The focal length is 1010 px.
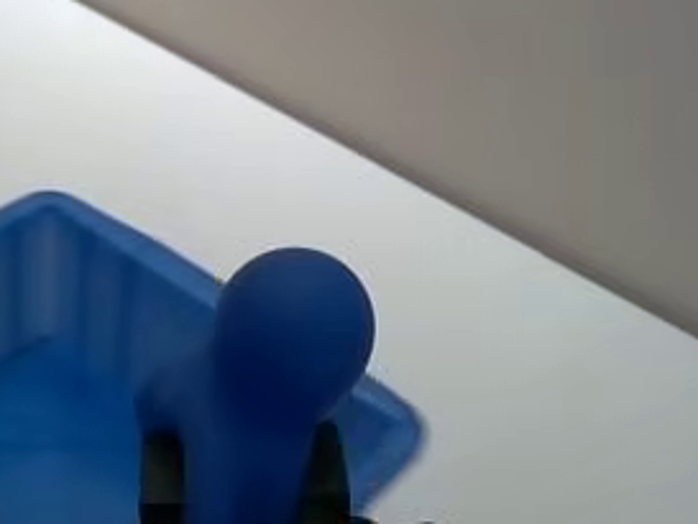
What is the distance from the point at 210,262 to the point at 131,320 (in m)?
0.11

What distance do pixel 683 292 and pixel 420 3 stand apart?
0.662 ft

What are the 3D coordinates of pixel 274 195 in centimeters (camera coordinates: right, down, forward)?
(-4.1, -3.6, 54.4)

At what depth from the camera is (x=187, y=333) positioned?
369mm

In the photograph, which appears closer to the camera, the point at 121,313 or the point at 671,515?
the point at 121,313

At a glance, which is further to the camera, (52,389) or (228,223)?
(228,223)

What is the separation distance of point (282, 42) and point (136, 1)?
0.402ft

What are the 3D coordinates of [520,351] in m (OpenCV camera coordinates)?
(0.078, 0.041, 0.487)

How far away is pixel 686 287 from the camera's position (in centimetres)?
52.9

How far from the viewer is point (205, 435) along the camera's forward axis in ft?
0.52

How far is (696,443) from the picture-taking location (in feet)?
1.52

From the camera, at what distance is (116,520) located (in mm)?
354

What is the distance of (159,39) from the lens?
0.66 m

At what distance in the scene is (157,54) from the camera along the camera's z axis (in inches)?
25.25

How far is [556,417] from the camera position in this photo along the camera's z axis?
45.5 centimetres

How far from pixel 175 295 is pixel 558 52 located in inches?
10.05

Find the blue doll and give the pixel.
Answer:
(279, 366)

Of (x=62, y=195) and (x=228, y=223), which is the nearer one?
(x=62, y=195)
